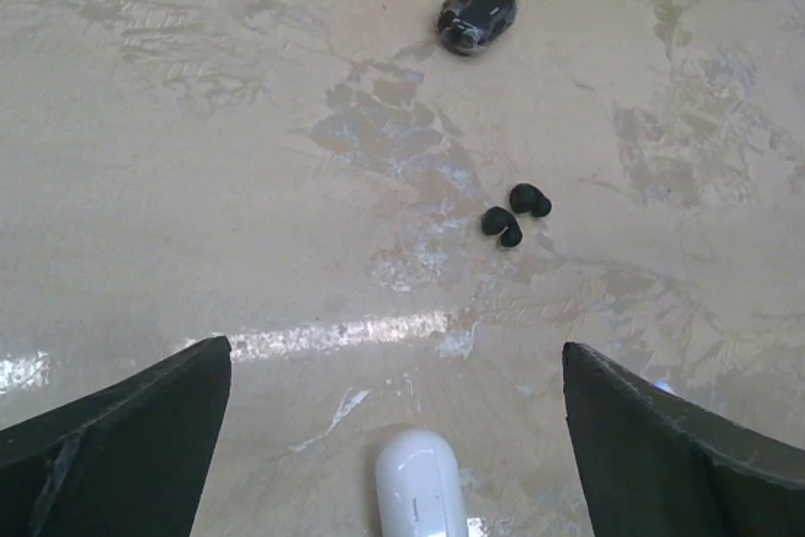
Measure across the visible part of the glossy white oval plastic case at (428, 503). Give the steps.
Physical size ~ 3.8 cm
Opposite edges: (379, 511), (463, 499)
Size in the image = sqrt((463 - 379)**2 + (511 - 499)**2) = 85 px
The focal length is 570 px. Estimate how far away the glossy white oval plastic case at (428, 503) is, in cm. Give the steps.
Distance = focal length * physical size / size in the image = 570 * 3.8 / 85 = 25.5 cm
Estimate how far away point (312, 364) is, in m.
0.275
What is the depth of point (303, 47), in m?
0.328
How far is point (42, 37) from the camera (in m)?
0.271
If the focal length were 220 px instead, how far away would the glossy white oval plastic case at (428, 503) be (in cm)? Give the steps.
Distance = focal length * physical size / size in the image = 220 * 3.8 / 85 = 9.8 cm
